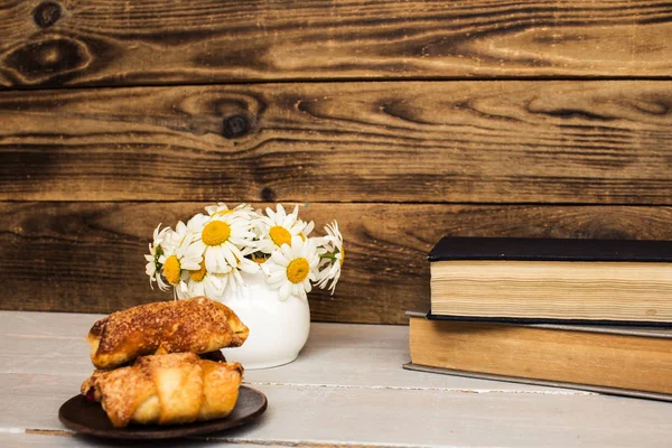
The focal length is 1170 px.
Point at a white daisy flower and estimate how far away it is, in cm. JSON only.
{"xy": [330, 257], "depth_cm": 96.3}
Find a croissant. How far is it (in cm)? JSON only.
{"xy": [165, 330], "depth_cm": 78.3}
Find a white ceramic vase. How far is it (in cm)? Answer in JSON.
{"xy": [267, 324], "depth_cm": 91.3}
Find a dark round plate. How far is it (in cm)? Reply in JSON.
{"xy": [103, 428], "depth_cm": 73.2}
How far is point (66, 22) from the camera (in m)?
1.146
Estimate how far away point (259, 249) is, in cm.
91.3
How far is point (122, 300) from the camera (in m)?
1.150
